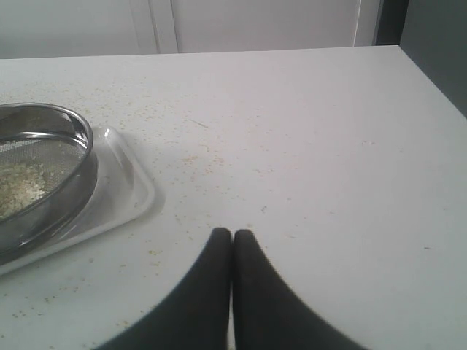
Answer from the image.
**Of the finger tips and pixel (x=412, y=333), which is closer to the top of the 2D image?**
the finger tips

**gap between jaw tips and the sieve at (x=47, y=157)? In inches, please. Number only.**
14.7

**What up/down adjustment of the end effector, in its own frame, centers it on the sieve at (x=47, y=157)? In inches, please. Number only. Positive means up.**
-2.8

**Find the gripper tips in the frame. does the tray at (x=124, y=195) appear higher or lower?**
higher

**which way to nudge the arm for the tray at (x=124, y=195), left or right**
left

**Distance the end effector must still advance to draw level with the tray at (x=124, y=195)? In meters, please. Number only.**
0.240

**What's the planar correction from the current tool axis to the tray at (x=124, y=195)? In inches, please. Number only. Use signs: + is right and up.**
-4.3, -3.7

